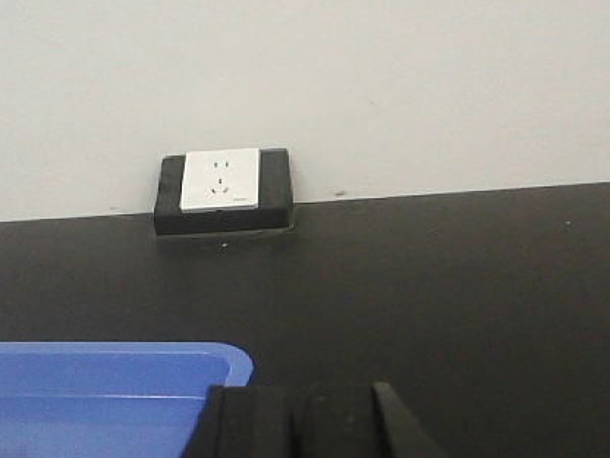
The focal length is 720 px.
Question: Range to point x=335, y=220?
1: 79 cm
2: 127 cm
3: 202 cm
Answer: 1

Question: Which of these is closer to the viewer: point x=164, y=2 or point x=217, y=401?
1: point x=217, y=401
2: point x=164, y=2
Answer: 1

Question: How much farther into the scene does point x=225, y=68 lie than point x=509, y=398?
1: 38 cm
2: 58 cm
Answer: 1

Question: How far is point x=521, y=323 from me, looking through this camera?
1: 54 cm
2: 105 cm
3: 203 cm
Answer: 1

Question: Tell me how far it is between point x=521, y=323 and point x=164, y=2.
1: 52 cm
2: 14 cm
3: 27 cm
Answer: 1

